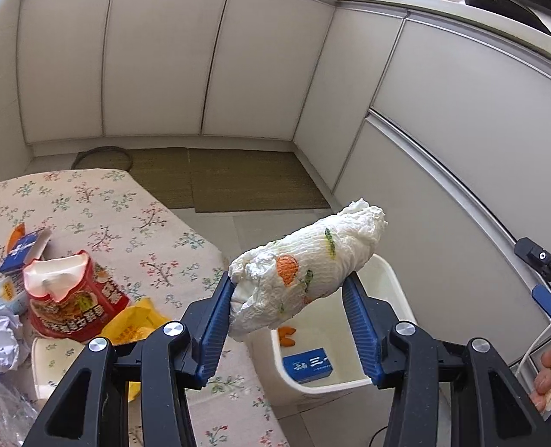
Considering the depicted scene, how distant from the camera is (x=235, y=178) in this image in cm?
96.0

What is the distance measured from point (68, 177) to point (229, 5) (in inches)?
28.31

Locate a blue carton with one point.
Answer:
[23, 253]

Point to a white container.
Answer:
(53, 367)

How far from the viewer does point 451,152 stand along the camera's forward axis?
0.45 meters

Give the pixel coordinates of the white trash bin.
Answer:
[395,290]

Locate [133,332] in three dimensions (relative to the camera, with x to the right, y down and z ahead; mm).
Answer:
(-153, 117, 239)

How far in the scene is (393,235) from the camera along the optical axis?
0.63m

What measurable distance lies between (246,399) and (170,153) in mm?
962

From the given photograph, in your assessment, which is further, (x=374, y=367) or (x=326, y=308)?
(x=326, y=308)

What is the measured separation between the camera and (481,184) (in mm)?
392

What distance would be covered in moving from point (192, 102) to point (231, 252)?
0.57 meters

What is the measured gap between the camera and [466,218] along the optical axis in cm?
42.9

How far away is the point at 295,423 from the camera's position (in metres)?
0.42

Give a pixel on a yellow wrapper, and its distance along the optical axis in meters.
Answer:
(134, 326), 0.244 meters

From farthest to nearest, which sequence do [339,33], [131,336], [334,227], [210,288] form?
[339,33] → [210,288] → [131,336] → [334,227]

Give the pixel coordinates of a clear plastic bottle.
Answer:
(3, 401)

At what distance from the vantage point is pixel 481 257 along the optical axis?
0.40 meters

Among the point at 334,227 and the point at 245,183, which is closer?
the point at 334,227

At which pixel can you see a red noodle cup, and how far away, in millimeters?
(72,298), 190 millimeters

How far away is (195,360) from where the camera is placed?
0.07 m

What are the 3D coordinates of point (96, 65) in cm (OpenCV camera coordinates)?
(-62.3, -52.7, 62.8)

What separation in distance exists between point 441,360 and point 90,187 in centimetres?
50.9
